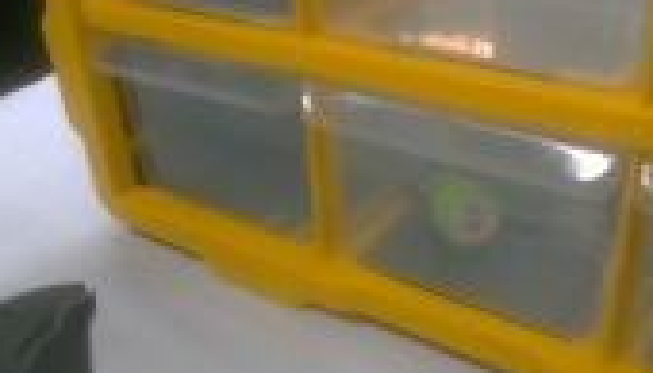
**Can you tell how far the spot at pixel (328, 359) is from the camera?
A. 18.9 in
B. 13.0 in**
B.

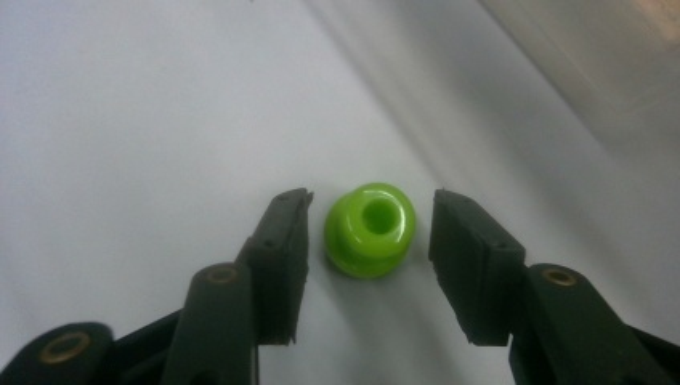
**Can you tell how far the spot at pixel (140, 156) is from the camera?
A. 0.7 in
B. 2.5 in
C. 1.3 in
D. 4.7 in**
D.

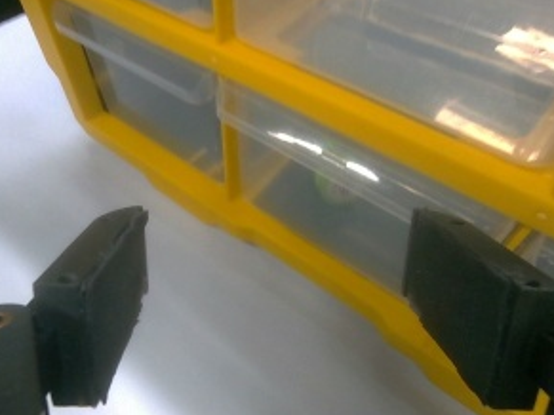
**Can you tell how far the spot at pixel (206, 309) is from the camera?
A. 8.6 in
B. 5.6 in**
A.

